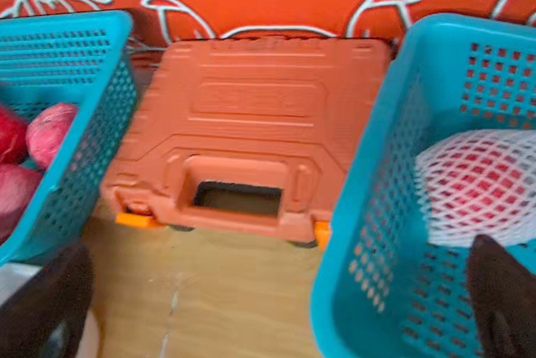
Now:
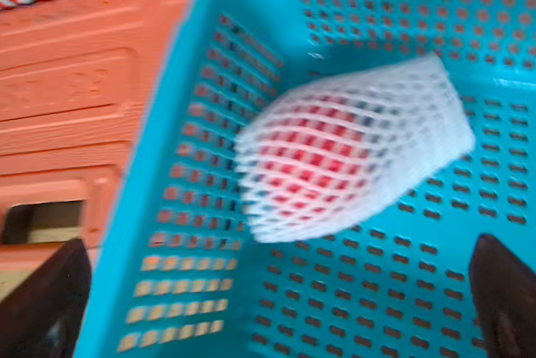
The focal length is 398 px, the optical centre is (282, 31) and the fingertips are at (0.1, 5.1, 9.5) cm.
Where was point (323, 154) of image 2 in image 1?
[489, 181]
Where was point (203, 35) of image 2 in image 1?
[408, 76]
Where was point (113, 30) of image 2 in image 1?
[307, 67]
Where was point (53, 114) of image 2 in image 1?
[257, 115]
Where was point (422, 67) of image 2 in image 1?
out of view
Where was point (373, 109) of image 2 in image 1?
[528, 158]
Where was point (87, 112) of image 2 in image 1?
[285, 118]
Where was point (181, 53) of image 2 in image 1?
[396, 83]
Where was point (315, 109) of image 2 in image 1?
[480, 149]
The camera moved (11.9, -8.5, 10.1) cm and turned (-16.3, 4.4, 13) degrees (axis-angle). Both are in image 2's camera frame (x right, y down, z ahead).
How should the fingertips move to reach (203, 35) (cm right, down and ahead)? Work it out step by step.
In image 1: (408, 76)
Lens distortion: small
Corrected for the turn = (408, 76) rotated by (16.3, -4.4, -13) degrees = (371, -63)
Shift in x = 371 - 203 = 168 px
Pixels from centre = 371 - 282 = 89 px
Depth = (focal length × move right - pixels from centre × move ahead) / shift = (398 × 11.9 - 89 × 10.1) / 168 = (4736.2 - 898.9) / 168 = 3837.3 / 168 = 22.8 cm
Right of the camera = (x - centre x) × depth / focal length = (203 - 282) × 22.8 / 398 = -4.5 cm
Down from the camera = (y - centre y) × depth / focal length = (35 - 31) × 22.8 / 398 = 0.2 cm
Offset = (right, down, depth) - fingertips = (-4.5, 0.2, 22.8) - (0.1, 5.1, 9.5) = (-4.6, -4.9, 13.3) cm
If I closed now, would that point be between the fingertips? no
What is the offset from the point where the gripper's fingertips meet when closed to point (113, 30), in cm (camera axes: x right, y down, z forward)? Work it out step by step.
In image 1: (307, 67)
Lens distortion: small
Corrected for the turn = (307, 67) rotated by (16.3, -4.4, -13) degrees = (271, -50)
Shift in x = 271 - 113 = 158 px
Pixels from centre = 271 - 282 = -11 px
Depth = (focal length × move right - pixels from centre × move ahead) / shift = (398 × 11.9 - (-11) × 10.1) / 158 = (4736.2 - (-111.1)) / 158 = 4847.3 / 158 = 30.7 cm
Right of the camera = (x - centre x) × depth / focal length = (113 - 282) × 30.7 / 398 = -13.0 cm
Down from the camera = (y - centre y) × depth / focal length = (30 - 31) × 30.7 / 398 = -0.1 cm
Offset = (right, down, depth) - fingertips = (-13.0, -0.1, 30.7) - (0.1, 5.1, 9.5) = (-13.1, -5.2, 21.2) cm
If I closed now, would that point be between the fingertips? no
